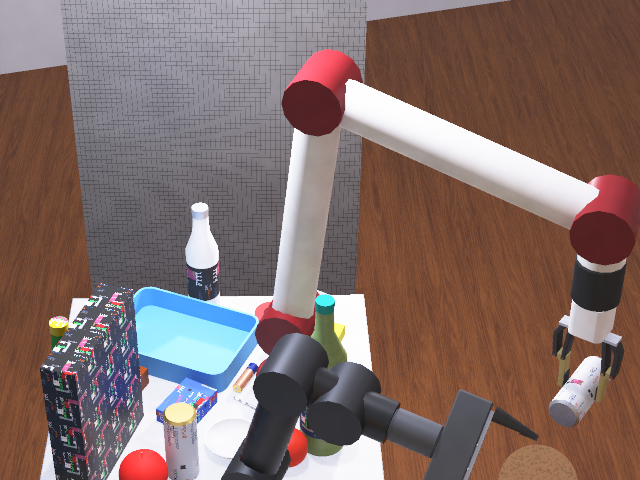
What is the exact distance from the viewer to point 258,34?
8.217 feet

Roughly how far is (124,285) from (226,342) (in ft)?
1.743

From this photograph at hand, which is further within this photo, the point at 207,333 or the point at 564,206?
the point at 207,333

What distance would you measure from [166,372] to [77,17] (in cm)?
70.3

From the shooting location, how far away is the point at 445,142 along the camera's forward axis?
1881 millimetres

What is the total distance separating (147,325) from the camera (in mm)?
2425

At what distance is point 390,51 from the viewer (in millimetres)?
5259

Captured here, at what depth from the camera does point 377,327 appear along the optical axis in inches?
151.42

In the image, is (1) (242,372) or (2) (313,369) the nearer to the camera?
(2) (313,369)

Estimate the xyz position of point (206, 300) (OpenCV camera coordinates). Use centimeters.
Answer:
(-21.1, 11.3, 242.8)

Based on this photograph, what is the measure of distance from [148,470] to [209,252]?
479mm

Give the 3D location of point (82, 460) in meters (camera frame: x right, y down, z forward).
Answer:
(-0.366, 0.340, 2.009)

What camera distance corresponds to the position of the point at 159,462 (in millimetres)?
2057

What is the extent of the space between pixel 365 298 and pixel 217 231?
1.252 m

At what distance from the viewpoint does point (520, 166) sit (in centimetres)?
187.5

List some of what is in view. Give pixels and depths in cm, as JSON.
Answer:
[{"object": "battery", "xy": [245, 377], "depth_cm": 229.1}, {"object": "box", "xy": [94, 387], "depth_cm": 198.7}]

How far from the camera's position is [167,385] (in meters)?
2.297

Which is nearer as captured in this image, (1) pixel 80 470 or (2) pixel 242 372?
(1) pixel 80 470
